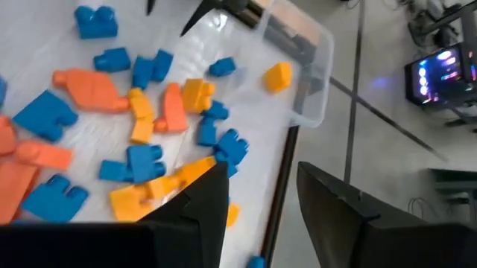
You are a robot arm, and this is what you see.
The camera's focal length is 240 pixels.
Operator: If the robot's leftward approach in the camera view was meant to end in line with the blue one-stud block at (47, 114), which error did it make, overshot or stopped short?
Robot: stopped short
Operator: If the blue one-stud block at (47, 114) were pushed directly away from the centre of the photo, which way would it move in the image, left or right?
Robot: left
